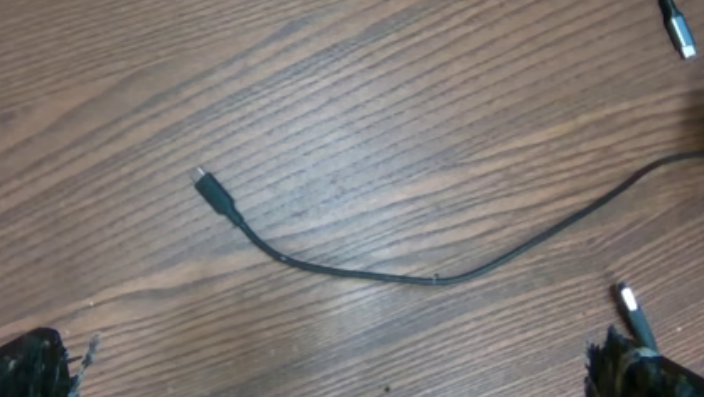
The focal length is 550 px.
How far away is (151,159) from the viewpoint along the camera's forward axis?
0.320 metres

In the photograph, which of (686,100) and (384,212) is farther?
(686,100)

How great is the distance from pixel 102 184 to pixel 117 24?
10.0cm

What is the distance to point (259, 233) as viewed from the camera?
12.65 inches

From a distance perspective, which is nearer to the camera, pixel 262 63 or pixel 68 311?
pixel 68 311

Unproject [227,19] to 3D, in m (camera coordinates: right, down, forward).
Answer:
(-0.078, -0.112, 0.336)

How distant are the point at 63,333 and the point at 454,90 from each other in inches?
10.62

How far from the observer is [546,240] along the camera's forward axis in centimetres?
33.8

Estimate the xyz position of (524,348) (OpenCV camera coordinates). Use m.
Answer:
(0.101, 0.088, 0.328)

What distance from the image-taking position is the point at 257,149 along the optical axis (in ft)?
1.075

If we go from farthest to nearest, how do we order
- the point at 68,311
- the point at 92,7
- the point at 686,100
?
1. the point at 686,100
2. the point at 92,7
3. the point at 68,311

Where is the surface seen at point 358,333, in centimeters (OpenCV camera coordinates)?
(0.4, 7.7, 32.0)

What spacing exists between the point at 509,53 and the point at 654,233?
14.5cm

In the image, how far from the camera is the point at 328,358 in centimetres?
31.6

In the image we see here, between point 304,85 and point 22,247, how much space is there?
18.8cm

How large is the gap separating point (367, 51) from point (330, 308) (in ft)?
0.521

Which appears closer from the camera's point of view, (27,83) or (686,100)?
(27,83)

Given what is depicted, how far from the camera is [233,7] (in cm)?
33.8

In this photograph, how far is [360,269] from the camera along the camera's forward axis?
0.325 m

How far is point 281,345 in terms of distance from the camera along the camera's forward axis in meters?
0.315

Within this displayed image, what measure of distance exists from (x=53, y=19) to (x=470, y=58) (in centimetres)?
26.1

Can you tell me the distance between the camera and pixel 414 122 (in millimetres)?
340

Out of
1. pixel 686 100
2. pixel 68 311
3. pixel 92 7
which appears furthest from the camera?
pixel 686 100
